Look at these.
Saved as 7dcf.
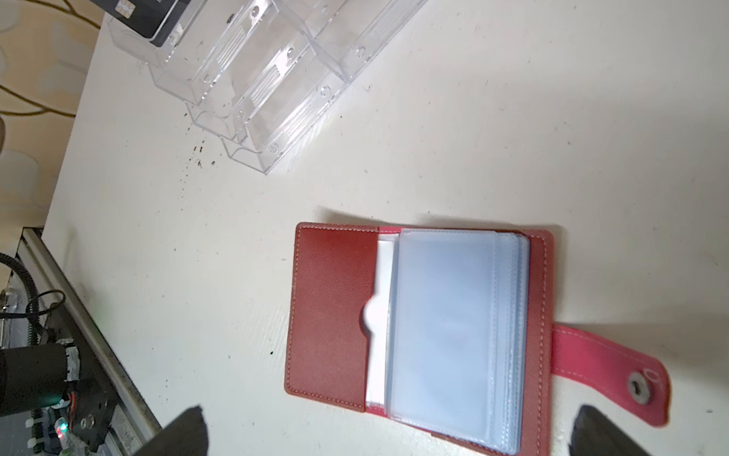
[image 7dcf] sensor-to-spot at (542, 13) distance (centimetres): 18.1
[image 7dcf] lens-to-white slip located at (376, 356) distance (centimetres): 20.5
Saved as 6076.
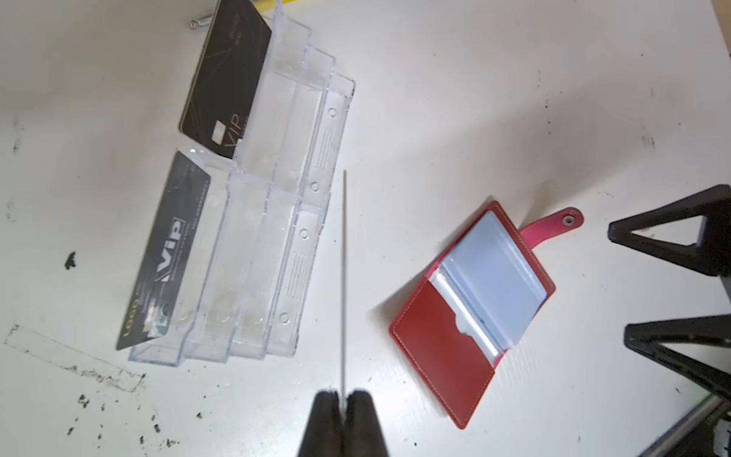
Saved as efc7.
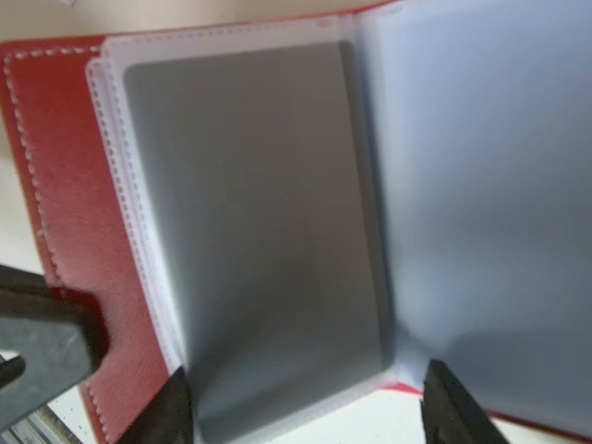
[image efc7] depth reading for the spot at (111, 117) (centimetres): 7.8
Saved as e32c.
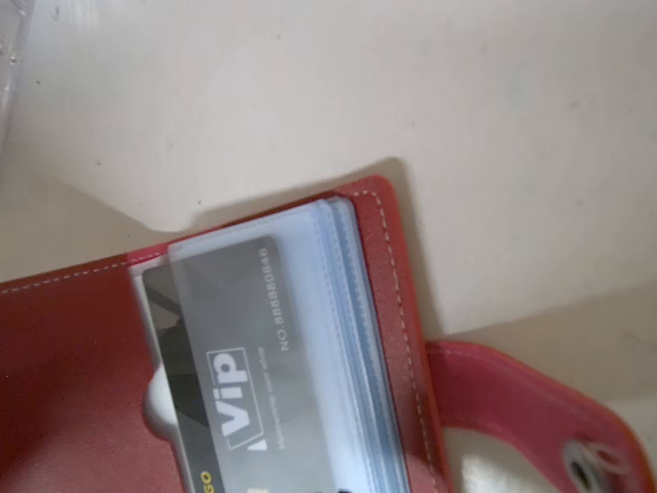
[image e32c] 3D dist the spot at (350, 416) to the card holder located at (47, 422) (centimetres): 10.9
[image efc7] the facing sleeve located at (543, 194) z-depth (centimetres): 8.3
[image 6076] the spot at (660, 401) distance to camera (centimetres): 46.0
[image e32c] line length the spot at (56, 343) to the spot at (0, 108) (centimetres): 9.8
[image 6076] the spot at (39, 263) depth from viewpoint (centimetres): 25.8
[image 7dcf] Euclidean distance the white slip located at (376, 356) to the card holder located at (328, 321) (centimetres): 3.7
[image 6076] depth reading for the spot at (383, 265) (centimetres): 34.9
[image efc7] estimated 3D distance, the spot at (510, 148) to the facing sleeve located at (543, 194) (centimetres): 1.2
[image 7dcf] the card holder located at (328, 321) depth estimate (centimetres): 22.3
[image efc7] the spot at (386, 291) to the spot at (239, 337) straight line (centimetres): 4.2
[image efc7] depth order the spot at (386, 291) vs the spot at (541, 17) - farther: spot at (386, 291)
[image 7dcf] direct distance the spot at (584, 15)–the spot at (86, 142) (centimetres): 58.9
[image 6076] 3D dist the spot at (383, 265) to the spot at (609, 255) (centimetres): 25.7
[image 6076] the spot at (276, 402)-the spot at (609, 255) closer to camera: spot at (276, 402)
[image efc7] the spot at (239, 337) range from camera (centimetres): 9.2
